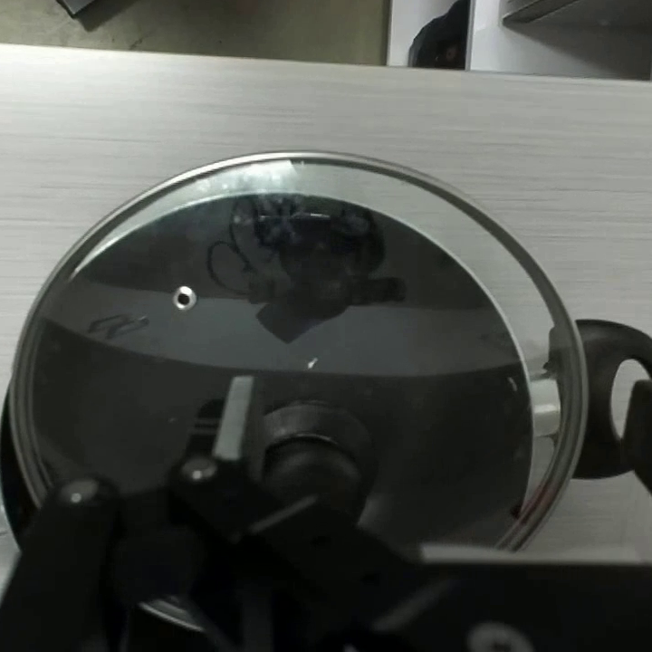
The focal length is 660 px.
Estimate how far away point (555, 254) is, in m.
0.403
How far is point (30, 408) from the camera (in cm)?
28.5
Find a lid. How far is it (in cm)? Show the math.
Position in the image: (302, 270)
Edges: (32, 309), (584, 376)
Apparent span = √((584 - 32)² + (376 - 309)²) = 556 px
True span ≈ 23.4 cm
Distance = focal length · true span / apparent span = 660 · 23.4 / 556 = 27.8 cm
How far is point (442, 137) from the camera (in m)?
0.377
